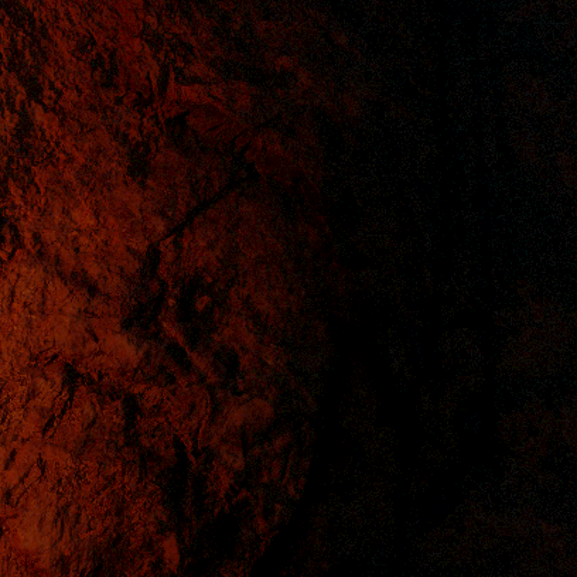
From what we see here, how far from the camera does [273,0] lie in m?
1.74

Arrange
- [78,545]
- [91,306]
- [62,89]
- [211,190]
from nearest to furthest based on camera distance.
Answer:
[78,545], [91,306], [211,190], [62,89]

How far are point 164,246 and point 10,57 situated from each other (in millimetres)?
922

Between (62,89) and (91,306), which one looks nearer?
(91,306)

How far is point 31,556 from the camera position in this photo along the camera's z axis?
1091mm

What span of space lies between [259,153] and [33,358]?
0.98 meters

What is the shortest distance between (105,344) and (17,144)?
79 centimetres

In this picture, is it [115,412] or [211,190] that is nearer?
[115,412]

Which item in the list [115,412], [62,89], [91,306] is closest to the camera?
[115,412]

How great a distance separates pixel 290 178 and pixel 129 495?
41.2 inches

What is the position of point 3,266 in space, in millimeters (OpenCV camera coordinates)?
(-970, -72, 1487)

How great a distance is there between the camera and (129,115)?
5.24 feet

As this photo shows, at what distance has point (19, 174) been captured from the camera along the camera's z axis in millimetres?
1541

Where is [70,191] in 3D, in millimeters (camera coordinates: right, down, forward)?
(-746, -325, 1517)

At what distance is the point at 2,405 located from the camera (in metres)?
1.32

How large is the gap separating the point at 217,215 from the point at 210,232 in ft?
0.20

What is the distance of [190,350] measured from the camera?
132 centimetres

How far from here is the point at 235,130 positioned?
5.10 feet

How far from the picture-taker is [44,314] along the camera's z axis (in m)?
1.40

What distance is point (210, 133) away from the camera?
156 cm

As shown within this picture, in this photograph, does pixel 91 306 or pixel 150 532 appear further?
pixel 91 306

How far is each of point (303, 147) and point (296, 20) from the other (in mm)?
550

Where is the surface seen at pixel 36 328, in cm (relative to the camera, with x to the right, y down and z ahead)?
(-81, 13, 139)
